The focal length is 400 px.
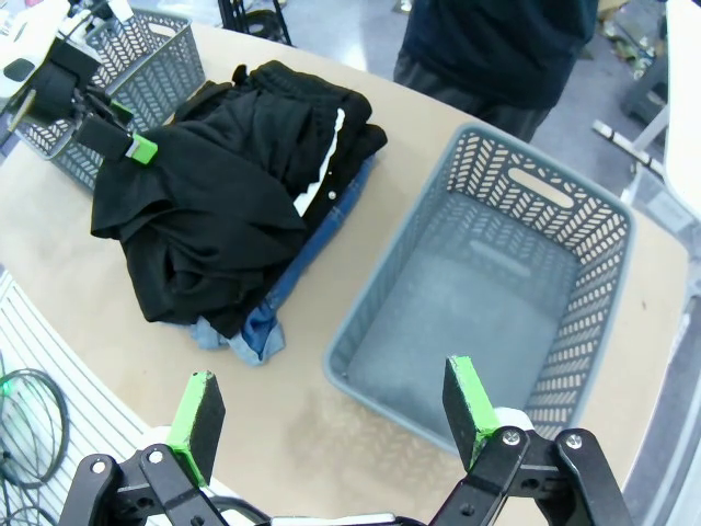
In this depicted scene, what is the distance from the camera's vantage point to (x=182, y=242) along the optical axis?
34.7cm

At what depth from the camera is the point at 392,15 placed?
1.89 metres

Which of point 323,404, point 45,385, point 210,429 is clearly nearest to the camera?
point 210,429

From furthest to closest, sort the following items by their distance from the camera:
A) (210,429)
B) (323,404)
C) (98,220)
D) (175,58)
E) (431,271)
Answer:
(175,58) > (431,271) > (323,404) > (98,220) > (210,429)

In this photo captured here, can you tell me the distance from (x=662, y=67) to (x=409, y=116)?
5.821 ft

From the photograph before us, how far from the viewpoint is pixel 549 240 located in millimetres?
473

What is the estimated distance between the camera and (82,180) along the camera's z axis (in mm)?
479

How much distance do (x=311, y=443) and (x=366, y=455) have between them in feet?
0.20

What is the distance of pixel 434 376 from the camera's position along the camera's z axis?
1.391 ft

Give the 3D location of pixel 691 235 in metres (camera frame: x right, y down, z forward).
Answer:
(1.582, -0.174, 1.351)

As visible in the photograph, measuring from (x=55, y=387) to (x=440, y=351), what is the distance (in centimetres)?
64.2

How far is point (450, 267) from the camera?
1.526 feet

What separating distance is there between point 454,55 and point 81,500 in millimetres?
754

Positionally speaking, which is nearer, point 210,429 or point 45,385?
point 210,429

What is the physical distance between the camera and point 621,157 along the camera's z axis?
1.55 metres

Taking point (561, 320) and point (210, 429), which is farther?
point (561, 320)

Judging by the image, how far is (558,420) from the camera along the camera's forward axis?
0.31 metres

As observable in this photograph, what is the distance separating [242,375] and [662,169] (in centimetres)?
209.1

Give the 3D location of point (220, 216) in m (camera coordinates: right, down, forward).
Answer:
(-0.118, -0.051, 0.347)

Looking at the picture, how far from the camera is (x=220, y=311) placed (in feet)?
1.28

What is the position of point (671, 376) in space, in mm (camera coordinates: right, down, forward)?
(1330, 430, 1222)

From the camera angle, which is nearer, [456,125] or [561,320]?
[561,320]

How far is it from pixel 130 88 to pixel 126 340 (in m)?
0.35
